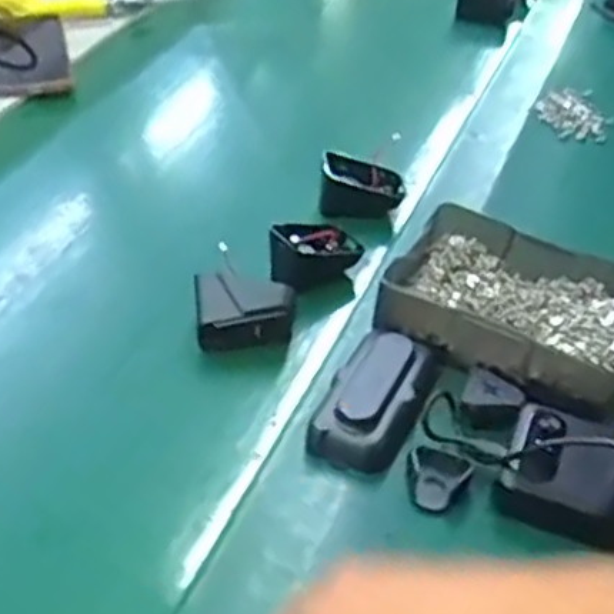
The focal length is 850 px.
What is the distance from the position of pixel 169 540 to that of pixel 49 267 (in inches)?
9.57

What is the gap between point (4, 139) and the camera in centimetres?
83.1

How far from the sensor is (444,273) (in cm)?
61.6

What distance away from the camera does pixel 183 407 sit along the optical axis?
54.5cm

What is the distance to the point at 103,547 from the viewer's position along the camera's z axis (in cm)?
51.0

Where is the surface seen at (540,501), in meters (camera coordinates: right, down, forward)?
(0.125, 0.106, 0.456)

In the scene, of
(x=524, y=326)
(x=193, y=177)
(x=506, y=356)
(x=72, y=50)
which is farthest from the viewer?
(x=72, y=50)

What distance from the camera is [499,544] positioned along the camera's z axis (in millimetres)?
467

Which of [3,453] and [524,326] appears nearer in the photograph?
[3,453]

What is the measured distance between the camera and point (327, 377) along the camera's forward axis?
54.6 centimetres

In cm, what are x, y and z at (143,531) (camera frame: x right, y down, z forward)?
(-10.2, 14.1, 51.4)

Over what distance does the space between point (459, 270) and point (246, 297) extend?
0.161 m

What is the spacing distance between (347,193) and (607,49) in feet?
1.625

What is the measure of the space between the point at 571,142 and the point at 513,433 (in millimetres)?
409

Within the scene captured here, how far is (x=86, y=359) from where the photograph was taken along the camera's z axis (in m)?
0.537

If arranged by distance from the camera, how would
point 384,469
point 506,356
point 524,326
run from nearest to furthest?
point 384,469 → point 506,356 → point 524,326

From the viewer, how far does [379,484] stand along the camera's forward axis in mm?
484

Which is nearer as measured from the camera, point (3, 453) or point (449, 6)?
point (3, 453)

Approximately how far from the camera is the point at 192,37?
1114 mm

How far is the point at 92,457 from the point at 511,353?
26.8 centimetres

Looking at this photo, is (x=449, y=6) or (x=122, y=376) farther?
(x=449, y=6)

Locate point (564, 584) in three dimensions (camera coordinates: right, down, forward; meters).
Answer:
(0.084, 0.091, 0.274)

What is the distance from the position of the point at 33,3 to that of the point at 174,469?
66.6 cm
